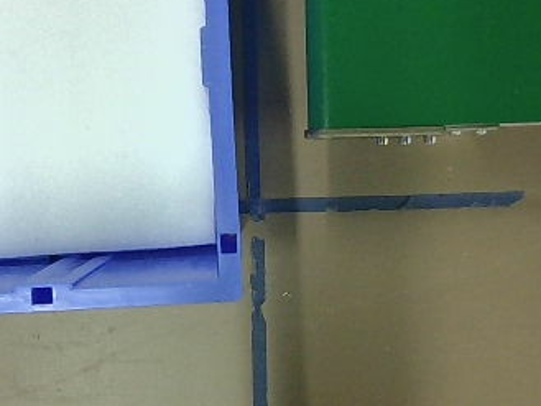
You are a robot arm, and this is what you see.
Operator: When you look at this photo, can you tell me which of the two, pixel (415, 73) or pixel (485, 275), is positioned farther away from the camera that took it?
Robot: It would be pixel (485, 275).
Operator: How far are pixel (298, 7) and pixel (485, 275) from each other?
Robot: Approximately 22.5 centimetres.
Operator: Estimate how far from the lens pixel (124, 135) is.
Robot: I'd say 48.3 centimetres.
